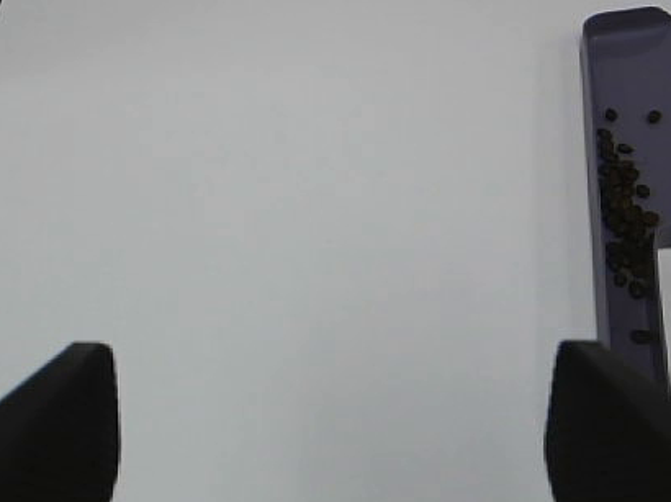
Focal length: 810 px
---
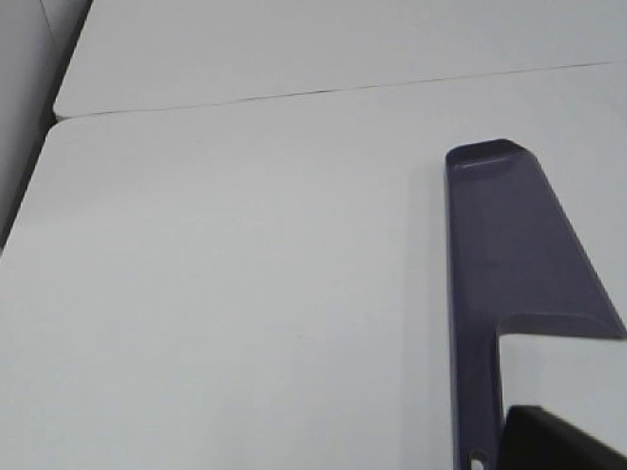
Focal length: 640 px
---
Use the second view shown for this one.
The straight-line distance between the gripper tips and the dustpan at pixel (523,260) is 43.2 centimeters.
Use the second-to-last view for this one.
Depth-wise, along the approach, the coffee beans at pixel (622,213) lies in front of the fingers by 32.9 centimeters.
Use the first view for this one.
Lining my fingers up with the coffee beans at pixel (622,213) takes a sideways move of 17.3 centimeters right.
